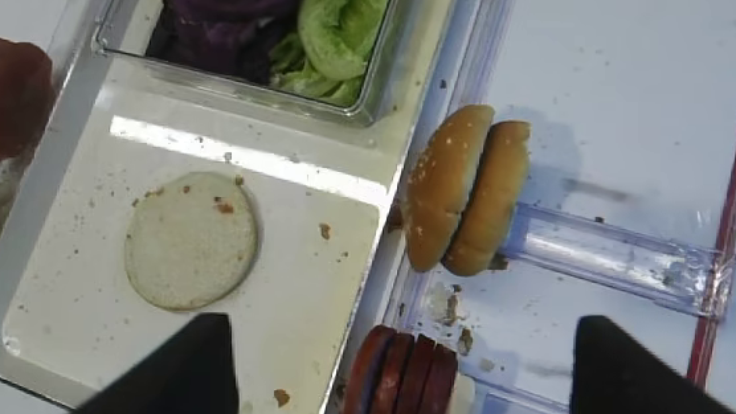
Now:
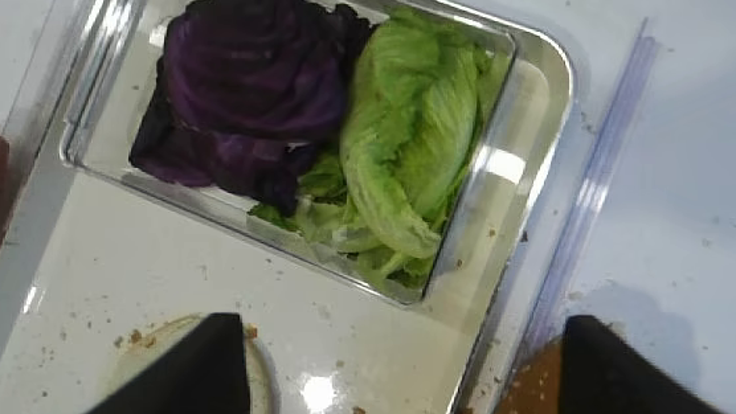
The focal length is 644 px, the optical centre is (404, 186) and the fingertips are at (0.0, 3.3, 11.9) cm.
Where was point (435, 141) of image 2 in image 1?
[365, 7]
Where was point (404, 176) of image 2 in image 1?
[346, 36]
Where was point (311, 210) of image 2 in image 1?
[281, 81]
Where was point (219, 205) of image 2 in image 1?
[212, 77]
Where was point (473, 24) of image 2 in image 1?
out of view
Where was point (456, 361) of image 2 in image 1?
[394, 176]
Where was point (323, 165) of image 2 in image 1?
[287, 40]
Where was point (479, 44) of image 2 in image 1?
out of view
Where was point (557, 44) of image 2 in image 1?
out of view
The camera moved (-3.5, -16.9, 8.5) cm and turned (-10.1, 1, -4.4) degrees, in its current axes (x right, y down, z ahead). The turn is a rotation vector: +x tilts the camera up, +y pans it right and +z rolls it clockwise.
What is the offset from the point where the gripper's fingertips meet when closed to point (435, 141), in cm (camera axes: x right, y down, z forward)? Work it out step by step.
Same point in image 1: (365, 7)
Lens distortion: small
Corrected for the turn = (365, 7) rotated by (10.1, -1, 4.4) degrees = (370, -126)
Parallax in y = -126 - 141 = -267 px
Pixels from centre = -126 - 186 = -312 px
Depth = (focal length * move down - pixels from centre * move ahead) / parallax = (644 * (-16.9) - (-312) * 8.5) / (-267) = (-10883.6 - (-2652)) / (-267) = -8231.6 / (-267) = 30.8 cm
Right of the camera = (x - centre x) * depth / focal length = (435 - 404) * 30.8 / 644 = 1.5 cm
Down from the camera = (y - centre y) * depth / focal length = (141 - 186) * 30.8 / 644 = -2.2 cm
From the fingertips = (right, down, depth) - fingertips = (1.5, -2.2, 30.8) - (0.0, 3.3, 11.9) = (1.5, -5.5, 18.9) cm
Between the fingers? no
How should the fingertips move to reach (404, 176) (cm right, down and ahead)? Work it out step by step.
Same point in image 1: (346, 36)
Lens distortion: small
Corrected for the turn = (346, 36) rotated by (10.1, -1, 4.4) degrees = (348, -95)
Parallax in y = -95 - 176 = -271 px
Pixels from centre = -95 - 186 = -281 px
Depth = (focal length * move down - pixels from centre * move ahead) / parallax = (644 * (-16.9) - (-281) * 8.5) / (-271) = (-10883.6 - (-2388.5)) / (-271) = -8495.1 / (-271) = 31.3 cm
Right of the camera = (x - centre x) * depth / focal length = (404 - 404) * 31.3 / 644 = 0.0 cm
Down from the camera = (y - centre y) * depth / focal length = (176 - 186) * 31.3 / 644 = -0.5 cm
From the fingertips = (right, down, depth) - fingertips = (0.0, -0.5, 31.3) - (0.0, 3.3, 11.9) = (0.0, -3.8, 19.4) cm
Between the fingers? no
